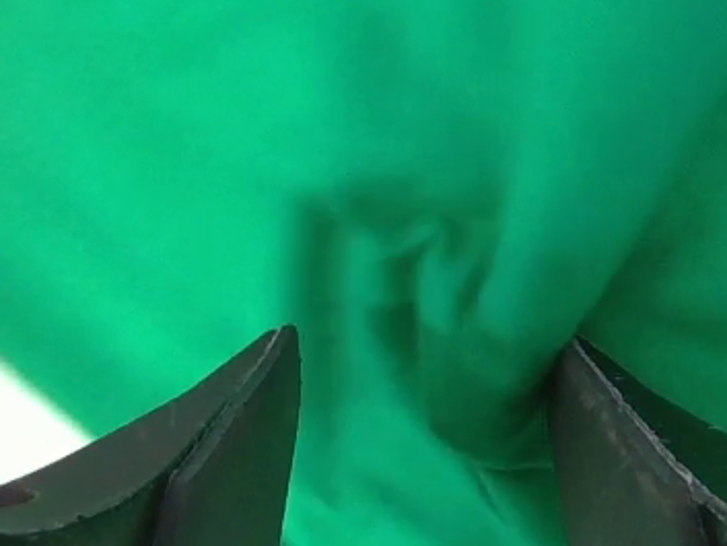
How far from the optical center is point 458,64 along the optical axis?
0.136 m

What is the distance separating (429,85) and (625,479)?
0.076 meters

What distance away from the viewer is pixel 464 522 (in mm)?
165

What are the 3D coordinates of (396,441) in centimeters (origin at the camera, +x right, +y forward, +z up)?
(0.7, 16.6, -3.4)

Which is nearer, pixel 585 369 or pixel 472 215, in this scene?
pixel 585 369

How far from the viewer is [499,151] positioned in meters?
0.136

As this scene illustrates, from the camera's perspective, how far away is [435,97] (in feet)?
0.458

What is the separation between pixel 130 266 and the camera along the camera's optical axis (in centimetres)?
19.1

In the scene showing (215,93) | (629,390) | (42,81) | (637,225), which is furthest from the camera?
(42,81)

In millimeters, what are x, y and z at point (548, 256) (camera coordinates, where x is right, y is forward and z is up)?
(31, 135, 3)

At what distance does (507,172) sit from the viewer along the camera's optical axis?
136mm

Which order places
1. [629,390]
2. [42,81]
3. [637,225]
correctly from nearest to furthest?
[629,390] → [637,225] → [42,81]

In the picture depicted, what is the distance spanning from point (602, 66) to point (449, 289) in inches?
1.89

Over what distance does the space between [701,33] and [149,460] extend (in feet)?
0.315

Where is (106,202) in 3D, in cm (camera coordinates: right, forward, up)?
(-5.8, 18.9, 1.6)

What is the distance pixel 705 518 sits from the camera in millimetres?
67

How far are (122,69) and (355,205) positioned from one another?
6.3cm

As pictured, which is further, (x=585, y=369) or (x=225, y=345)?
(x=225, y=345)

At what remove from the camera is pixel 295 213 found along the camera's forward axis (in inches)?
6.33

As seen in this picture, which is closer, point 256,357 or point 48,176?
point 256,357

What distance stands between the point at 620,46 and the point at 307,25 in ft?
0.189

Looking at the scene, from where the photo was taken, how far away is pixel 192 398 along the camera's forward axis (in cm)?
11.0
